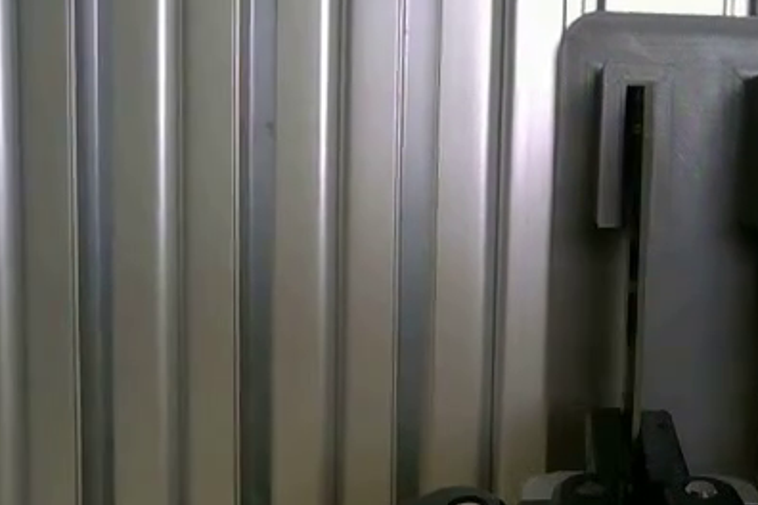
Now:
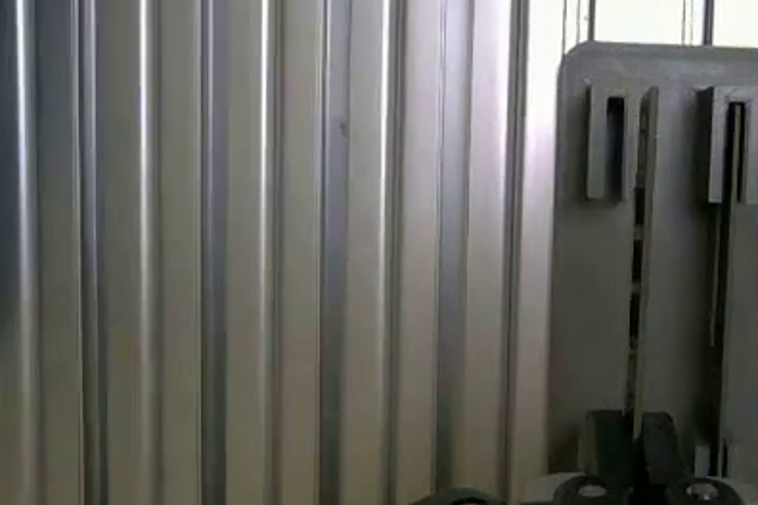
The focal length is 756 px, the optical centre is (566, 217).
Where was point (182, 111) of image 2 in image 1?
[52, 105]
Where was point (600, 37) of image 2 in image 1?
[612, 6]
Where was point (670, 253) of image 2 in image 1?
[708, 296]
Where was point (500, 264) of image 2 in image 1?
[479, 310]
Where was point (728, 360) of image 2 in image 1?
out of view
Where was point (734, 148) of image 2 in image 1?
out of view
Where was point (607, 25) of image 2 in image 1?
out of view
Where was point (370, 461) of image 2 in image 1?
out of view
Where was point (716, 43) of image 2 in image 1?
out of view
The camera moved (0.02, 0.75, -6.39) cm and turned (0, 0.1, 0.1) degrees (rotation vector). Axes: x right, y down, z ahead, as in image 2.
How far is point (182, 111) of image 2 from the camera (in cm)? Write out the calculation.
In image 1: (52, 105)
Lens distortion: small
With the camera's turn undone = (52, 105) rotated by (0, -0.1, -0.1) degrees = (50, 106)
Parallax in x = 50 − 182 = -132 px
Pixels from centre = 50 − 566 = -516 px
Depth = (focal length × move right − pixels from centre × move ahead) ÷ parallax = (756 × 0.02 − (-516) × (-6.39)) ÷ (-132) = (15.12 − 3297.24) ÷ (-132) = -3282.12 ÷ (-132) = 24.9 cm
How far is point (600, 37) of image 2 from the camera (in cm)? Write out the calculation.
In image 1: (612, 6)
Lens distortion: small
With the camera's turn undone = (612, 6) rotated by (0, -0.1, -0.1) degrees = (610, 6)
Parallax in y = 6 − 37 = -31 px
Pixels from centre = 6 − 217 = -211 px
Depth = (focal length × move down − pixels from centre × move ahead) ÷ parallax = (756 × 0.75 − (-211) × (-6.39)) ÷ (-31) = (567 − 1348.29) ÷ (-31) = -781.29 ÷ (-31) = 25.2 cm
